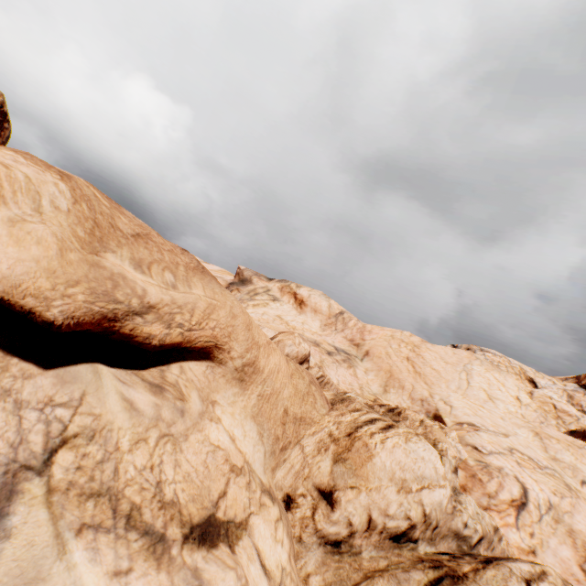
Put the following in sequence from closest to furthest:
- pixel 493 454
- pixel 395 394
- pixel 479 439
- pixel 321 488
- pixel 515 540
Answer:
pixel 321 488 < pixel 515 540 < pixel 493 454 < pixel 479 439 < pixel 395 394

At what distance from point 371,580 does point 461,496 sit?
4457 millimetres

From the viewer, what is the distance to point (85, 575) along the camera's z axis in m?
3.75

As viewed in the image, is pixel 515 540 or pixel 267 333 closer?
pixel 515 540

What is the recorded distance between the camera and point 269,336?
63.8ft

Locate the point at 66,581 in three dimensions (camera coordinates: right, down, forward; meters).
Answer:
(-2.76, 3.51, 3.56)

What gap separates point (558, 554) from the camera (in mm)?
12203

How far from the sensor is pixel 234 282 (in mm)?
35875

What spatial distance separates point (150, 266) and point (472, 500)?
12.2 metres

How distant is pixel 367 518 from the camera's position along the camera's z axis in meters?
8.03

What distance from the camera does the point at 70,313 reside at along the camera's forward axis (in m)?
5.36

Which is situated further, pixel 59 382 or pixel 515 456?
pixel 515 456

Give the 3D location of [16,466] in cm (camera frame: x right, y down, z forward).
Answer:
(-439, 276, 466)

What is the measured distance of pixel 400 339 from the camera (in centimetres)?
2680

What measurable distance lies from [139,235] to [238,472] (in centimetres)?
652

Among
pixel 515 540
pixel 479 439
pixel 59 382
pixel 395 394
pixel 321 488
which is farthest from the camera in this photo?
pixel 395 394

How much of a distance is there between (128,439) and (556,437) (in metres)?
23.0

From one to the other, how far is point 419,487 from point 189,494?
21.3ft

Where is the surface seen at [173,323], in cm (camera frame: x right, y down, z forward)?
(-282, 73, 693)

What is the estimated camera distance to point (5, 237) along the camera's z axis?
16.6ft

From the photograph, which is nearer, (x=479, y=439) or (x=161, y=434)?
(x=161, y=434)

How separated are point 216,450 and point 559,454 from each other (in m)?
19.9

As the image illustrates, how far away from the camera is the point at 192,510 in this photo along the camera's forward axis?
5680 millimetres
